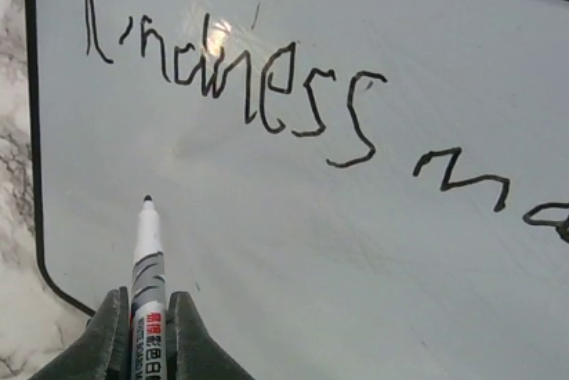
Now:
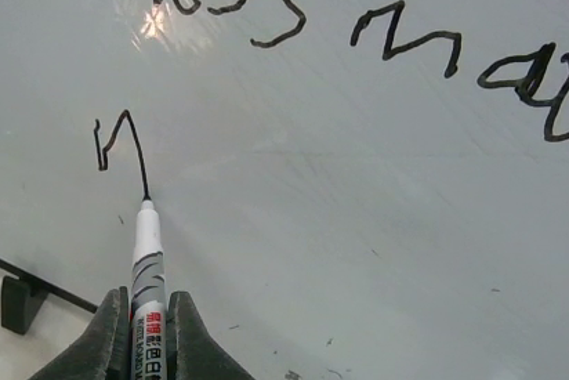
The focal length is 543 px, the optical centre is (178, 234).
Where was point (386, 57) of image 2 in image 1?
[443, 188]
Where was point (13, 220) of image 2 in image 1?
[101, 271]
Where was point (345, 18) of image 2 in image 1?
[410, 154]
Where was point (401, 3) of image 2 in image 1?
[458, 149]
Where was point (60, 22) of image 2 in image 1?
[166, 123]
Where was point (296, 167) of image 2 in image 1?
[358, 265]
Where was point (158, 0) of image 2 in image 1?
[249, 119]
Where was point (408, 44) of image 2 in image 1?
[463, 181]
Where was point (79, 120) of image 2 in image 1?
[166, 198]
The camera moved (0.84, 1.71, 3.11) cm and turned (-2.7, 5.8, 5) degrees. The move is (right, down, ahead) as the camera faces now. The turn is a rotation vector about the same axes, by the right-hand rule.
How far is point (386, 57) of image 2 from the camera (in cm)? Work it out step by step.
Match in image 1: (443, 188)
Lens distortion: small
Without the rotation = (443, 188) rotated by (2.7, -5.8, -5) degrees = (373, 145)
Parallax in y = 145 − 57 = 88 px
Pixels from centre = 145 − 234 = -89 px
Depth = (focal length × move down − pixels from centre × move ahead) / parallax = (543 × 1.71 − (-89) × 3.11) / 88 = (928.53 − (-276.79)) / 88 = 1205.32 / 88 = 13.7 cm
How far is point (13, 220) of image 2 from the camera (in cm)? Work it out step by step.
Match in image 1: (101, 271)
Lens distortion: small
Without the rotation = (101, 271) rotated by (2.7, -5.8, -5) degrees = (47, 255)
Parallax in y = 255 − 220 = 35 px
Pixels from centre = 255 − 234 = 21 px
Depth = (focal length × move down − pixels from centre × move ahead) / parallax = (543 × 1.71 − 21 × 3.11) / 35 = (928.53 − 65.31) / 35 = 863.22 / 35 = 24.7 cm
